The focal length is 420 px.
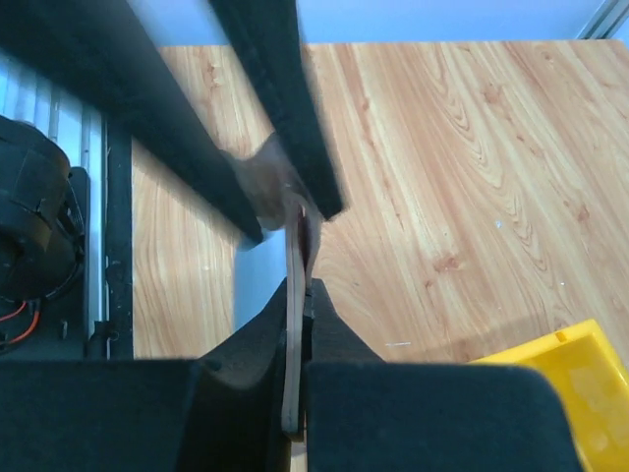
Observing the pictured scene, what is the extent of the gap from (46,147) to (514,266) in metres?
0.398

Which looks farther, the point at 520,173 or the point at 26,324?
the point at 520,173

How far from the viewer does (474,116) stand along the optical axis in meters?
0.505

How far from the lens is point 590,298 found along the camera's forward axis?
1.319ft

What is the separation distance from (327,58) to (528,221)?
304 millimetres

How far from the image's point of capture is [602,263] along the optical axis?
0.425 meters

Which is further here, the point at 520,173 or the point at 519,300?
the point at 520,173

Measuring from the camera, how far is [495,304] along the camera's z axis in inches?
15.24

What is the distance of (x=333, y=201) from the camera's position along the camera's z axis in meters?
0.086

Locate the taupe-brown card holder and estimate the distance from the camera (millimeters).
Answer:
[296,251], 104 millimeters

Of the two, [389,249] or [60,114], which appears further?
[60,114]

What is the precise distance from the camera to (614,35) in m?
0.635

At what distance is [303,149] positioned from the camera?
7.5 cm

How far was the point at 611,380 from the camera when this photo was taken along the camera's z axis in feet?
0.954

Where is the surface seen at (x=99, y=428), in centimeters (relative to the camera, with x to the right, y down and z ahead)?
(-1.6, 1.4, 3.1)

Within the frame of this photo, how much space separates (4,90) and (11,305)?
24.0 cm

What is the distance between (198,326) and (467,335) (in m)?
0.230

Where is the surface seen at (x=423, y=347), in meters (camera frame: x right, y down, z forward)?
(0.093, 0.095, 0.358)
